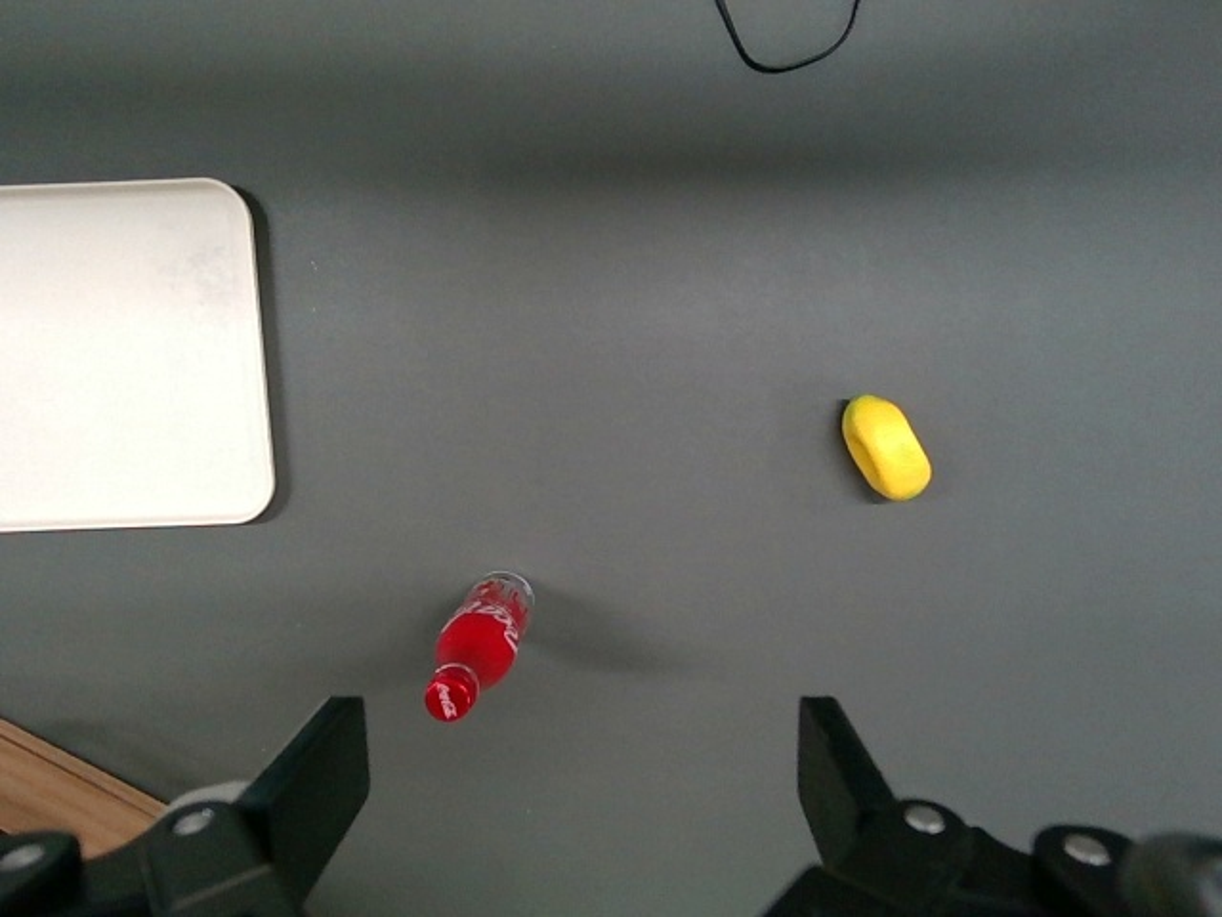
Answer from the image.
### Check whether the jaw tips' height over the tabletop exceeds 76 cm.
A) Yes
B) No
B

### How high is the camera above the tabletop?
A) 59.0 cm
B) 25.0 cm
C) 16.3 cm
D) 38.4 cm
A

